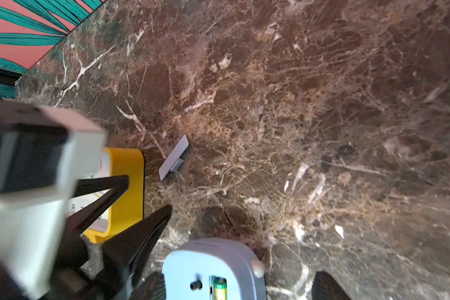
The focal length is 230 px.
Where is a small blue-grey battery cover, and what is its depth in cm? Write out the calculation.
Pixel: (173, 158)
Opposite edges: (160, 180), (188, 141)
Apparent size = √((188 - 160)² + (180 - 141)²) = 48 px
Physical size ≈ 5.8 cm
Depth = focal length × physical size / apparent size = 230 × 5.8 / 48 = 27.8 cm
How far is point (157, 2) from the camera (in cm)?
30.6
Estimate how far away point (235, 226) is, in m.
0.22
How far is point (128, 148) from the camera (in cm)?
32.2
